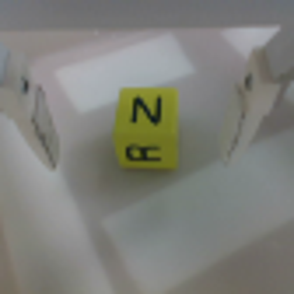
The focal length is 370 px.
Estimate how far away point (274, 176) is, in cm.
22.3
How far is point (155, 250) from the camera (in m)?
0.194
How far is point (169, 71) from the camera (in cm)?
27.6
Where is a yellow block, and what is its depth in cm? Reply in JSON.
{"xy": [145, 131], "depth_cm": 19.1}
